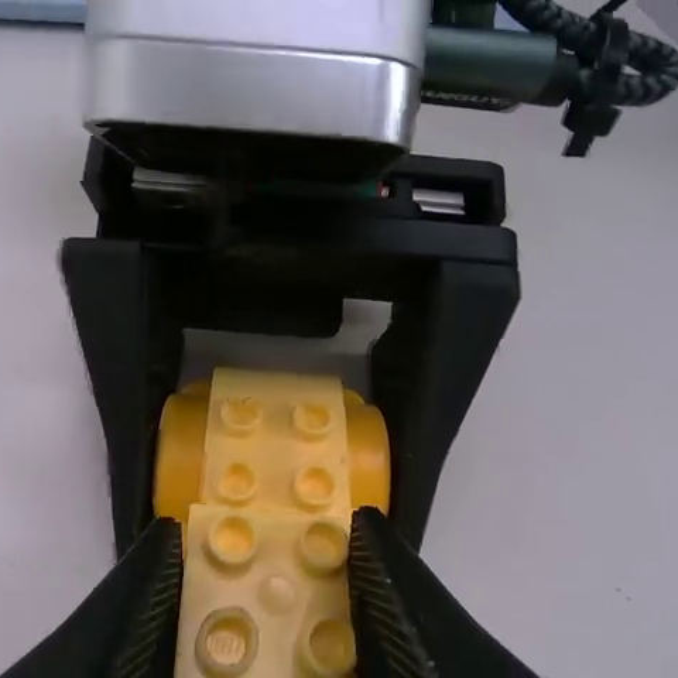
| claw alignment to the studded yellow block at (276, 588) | Right: 0.1 in, then down: 0.4 in |
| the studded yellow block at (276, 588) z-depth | 3.9 in |
